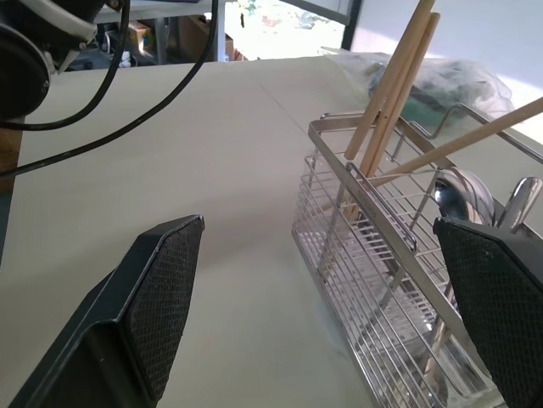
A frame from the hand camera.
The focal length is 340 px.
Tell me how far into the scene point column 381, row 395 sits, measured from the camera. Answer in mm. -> roughly 247 mm
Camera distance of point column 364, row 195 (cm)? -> roughly 21.2 cm
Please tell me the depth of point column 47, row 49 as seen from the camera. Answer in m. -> roughly 0.224 m
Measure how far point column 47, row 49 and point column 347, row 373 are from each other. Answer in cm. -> roughly 32.0 cm
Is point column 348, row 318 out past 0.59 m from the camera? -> no
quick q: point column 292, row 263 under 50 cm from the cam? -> yes
